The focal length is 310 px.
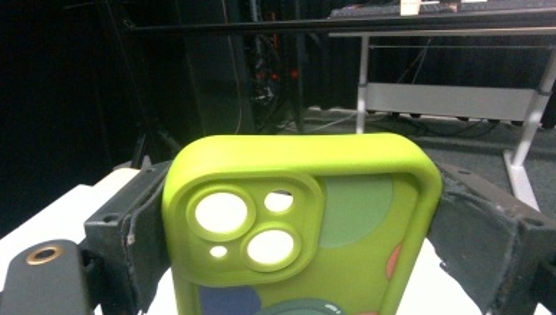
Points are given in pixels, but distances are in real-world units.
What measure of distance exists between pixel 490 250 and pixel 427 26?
1007 millimetres

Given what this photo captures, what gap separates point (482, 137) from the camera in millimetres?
1817

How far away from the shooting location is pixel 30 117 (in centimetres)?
106.8

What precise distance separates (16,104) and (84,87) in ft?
0.922

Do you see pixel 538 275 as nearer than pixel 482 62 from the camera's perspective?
Yes

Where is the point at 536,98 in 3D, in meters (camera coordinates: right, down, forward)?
(1.100, -0.250, 1.353)

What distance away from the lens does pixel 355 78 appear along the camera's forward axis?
2.103 m

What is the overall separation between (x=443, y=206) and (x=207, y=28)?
3.973 feet

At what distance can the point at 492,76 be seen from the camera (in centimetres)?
168.6

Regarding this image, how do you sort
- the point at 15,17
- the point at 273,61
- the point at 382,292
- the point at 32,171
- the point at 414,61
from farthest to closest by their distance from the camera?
the point at 273,61, the point at 414,61, the point at 32,171, the point at 15,17, the point at 382,292

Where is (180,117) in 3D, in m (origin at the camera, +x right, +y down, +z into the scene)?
(-0.492, -0.202, 1.558)

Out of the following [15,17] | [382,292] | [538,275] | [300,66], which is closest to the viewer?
[538,275]

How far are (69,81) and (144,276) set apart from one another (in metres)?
1.412

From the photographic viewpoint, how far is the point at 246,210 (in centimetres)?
7.7

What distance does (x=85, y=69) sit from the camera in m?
1.261

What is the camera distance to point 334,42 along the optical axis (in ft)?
6.577

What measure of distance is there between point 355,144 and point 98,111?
4.970 feet

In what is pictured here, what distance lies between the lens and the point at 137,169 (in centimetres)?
152.9

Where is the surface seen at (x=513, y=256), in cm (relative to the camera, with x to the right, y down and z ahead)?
(5.0, 2.1, 6.7)

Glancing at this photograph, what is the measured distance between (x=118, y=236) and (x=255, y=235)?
32 mm

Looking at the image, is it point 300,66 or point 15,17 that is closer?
point 15,17

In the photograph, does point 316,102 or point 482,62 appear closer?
point 482,62

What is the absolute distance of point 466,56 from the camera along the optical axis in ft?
5.468
